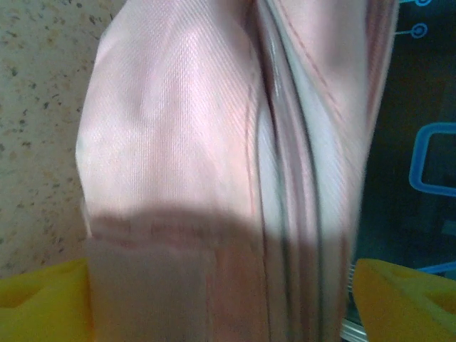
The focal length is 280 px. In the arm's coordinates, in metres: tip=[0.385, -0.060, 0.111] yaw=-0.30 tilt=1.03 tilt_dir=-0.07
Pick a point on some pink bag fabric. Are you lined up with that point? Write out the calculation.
Pink bag fabric: pixel (229, 117)
Going straight down, the gripper lands at: (231, 272)
Offset right in the picture ≈ 0.000 m
Offset up in the picture ≈ 0.051 m
Picture right, in the arm's axes = (cos(yaw), sin(yaw)) = (cos(-0.30), sin(-0.30)) = (0.955, -0.296)
Picture up, in the arm's axes = (-sin(yaw), cos(yaw)) = (0.296, 0.955)
Move = offset right × picture right + offset up × picture up = 0.000 × (0.955, -0.296) + 0.051 × (0.296, 0.955) = (0.015, 0.049) m
Goal = tip + move = (0.385, -0.060) + (0.015, 0.049) = (0.400, -0.011) m
Length of the move = √(0.015² + 0.049²) = 0.051 m
Lined up (within 0.02 m)? 0.051 ≥ 0.02, so no
